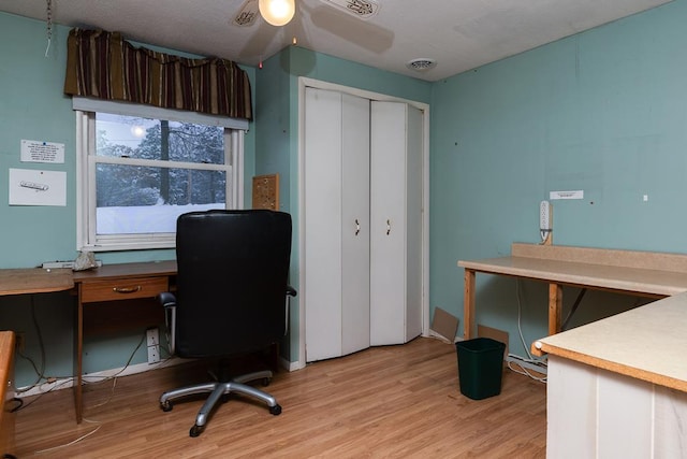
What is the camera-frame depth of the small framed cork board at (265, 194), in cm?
309.6
